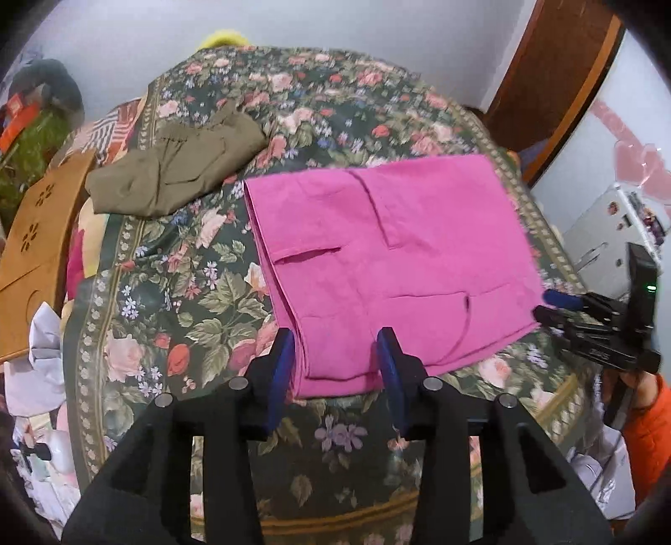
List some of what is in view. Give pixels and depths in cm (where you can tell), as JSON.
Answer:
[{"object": "olive garment", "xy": [176, 167], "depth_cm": 34.0}, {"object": "floral bedspread", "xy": [180, 293]}, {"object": "wooden board", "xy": [37, 247]}, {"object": "wooden door", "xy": [557, 79]}]

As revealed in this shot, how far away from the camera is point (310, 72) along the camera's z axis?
0.47m

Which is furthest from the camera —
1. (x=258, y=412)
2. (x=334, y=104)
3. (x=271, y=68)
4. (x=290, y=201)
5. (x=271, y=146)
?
(x=271, y=68)

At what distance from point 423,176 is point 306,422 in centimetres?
27.8

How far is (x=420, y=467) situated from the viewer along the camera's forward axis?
108 millimetres

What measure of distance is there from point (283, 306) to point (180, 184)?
0.30 m

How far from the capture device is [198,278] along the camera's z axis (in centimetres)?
19.3

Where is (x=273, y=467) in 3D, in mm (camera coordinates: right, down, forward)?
(-35, 110, 109)

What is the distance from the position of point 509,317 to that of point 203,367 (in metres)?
0.26

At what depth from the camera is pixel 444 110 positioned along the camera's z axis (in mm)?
438

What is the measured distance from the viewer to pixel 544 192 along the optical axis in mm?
1038

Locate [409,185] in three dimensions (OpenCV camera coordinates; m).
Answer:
(0.081, -0.094, 0.267)

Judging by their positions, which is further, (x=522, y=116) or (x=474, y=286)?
(x=522, y=116)

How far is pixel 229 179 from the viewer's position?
0.32 m

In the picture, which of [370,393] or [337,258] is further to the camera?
[337,258]

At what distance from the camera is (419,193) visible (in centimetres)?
26.6

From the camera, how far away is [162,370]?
0.650ft

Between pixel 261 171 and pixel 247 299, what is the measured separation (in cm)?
16.8
